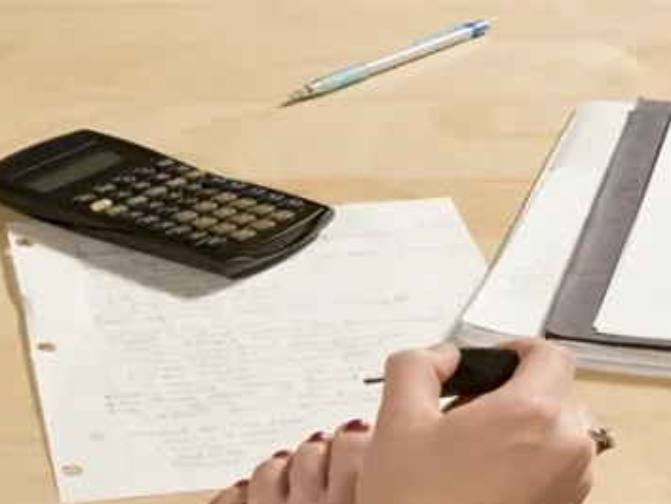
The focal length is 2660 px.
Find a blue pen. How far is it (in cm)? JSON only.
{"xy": [388, 61], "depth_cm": 136.8}
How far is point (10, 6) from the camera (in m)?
1.45
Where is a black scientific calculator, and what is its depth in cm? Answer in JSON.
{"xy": [154, 204], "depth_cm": 121.2}
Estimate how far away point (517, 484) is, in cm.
101.8
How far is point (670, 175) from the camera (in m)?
1.24
